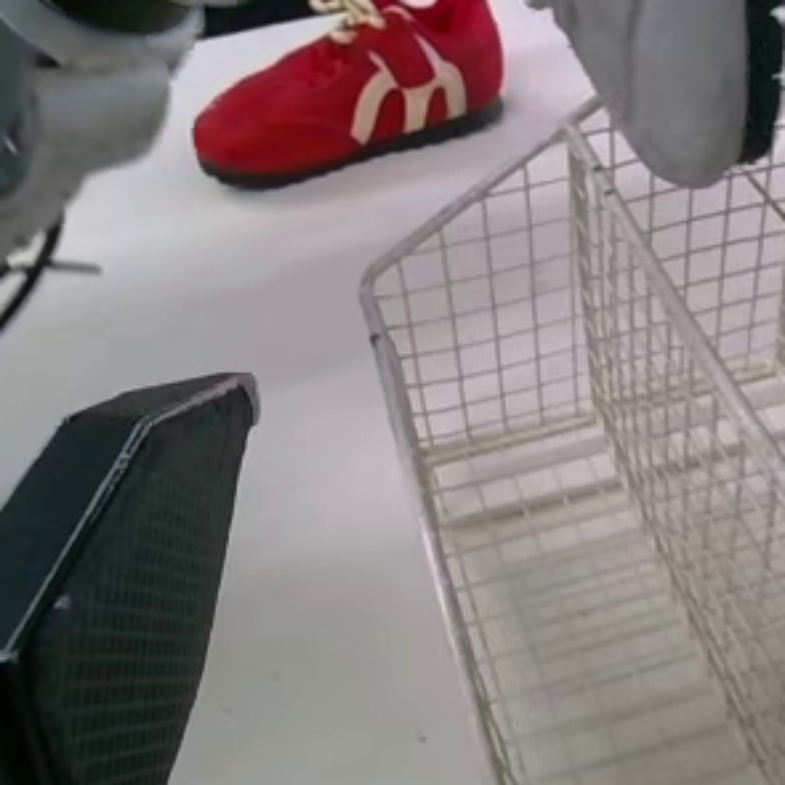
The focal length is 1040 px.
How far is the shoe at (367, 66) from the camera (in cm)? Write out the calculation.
True size ≈ 15.8 cm
Edge pixels: (200, 114), (496, 30)
Size in pixels = √((496 − 200)² + (114 − 30)²) = 308 px
Distance from the camera = focal length × true size ÷ size in pixels = 1040 × 15.8 ÷ 308 = 53.4 cm
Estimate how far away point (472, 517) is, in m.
0.34
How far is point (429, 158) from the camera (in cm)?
51.4
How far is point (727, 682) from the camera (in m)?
0.28
